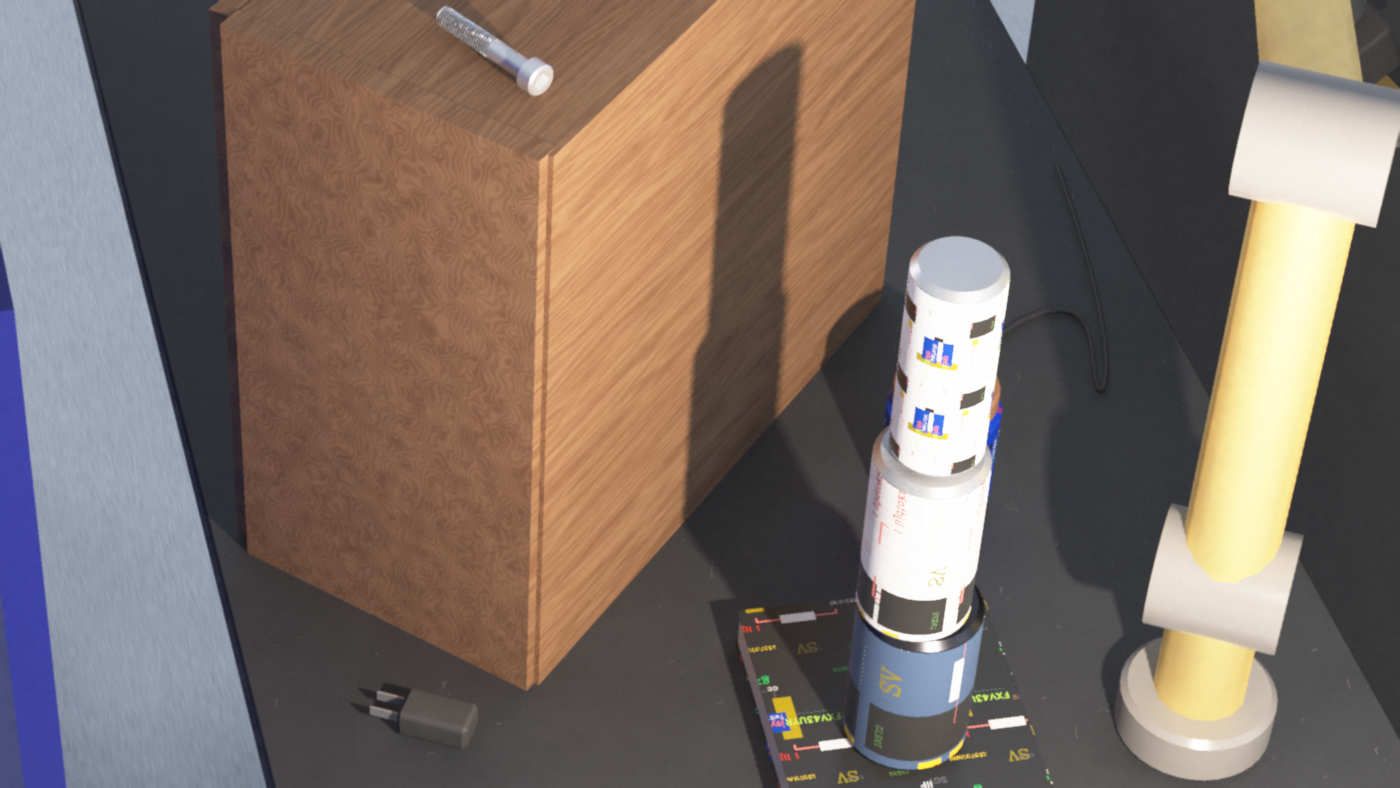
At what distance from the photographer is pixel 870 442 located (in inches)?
91.49

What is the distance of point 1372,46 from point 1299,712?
475mm

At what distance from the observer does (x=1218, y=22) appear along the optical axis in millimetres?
2818

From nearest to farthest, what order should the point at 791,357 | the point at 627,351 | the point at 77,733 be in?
the point at 627,351
the point at 791,357
the point at 77,733

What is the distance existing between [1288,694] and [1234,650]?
0.122 metres

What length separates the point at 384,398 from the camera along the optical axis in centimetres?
205.5

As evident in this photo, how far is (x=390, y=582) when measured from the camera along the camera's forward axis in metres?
2.157

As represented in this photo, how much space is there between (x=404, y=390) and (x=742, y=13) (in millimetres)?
292

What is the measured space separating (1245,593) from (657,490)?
383 mm

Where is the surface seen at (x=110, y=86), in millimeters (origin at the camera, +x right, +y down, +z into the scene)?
(-427, -223, 2559)

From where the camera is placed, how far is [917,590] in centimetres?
197.2

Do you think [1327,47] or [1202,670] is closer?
[1327,47]

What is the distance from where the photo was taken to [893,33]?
2245mm

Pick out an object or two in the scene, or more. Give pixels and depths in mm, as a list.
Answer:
- bolt [498,52]: 1912 mm
- can [920,546]: 1948 mm

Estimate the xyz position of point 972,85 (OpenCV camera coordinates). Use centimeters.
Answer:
(20.2, -22.8, 261.1)

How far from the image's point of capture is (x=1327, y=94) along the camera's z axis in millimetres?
1835

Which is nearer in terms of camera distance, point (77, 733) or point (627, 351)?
point (627, 351)

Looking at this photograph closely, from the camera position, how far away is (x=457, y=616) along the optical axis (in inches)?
84.28
